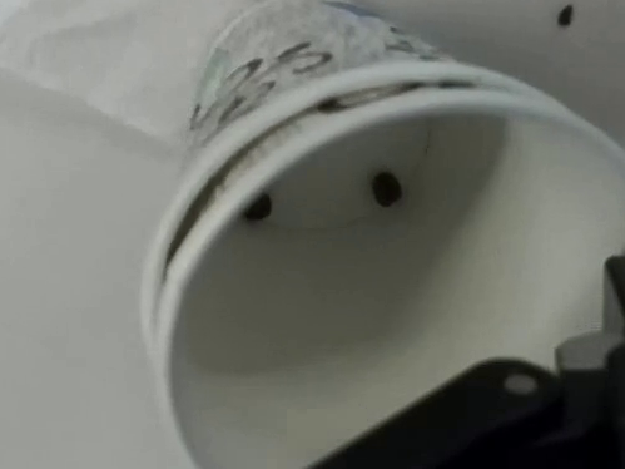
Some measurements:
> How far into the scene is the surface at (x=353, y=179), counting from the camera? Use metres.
0.266 metres
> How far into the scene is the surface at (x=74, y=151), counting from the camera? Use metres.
0.273 metres
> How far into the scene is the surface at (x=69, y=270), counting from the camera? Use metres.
0.289 metres
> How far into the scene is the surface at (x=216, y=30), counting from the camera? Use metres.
0.260 metres
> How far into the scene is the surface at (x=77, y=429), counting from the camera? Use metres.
0.313 metres
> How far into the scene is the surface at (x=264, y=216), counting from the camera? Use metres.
0.270 metres
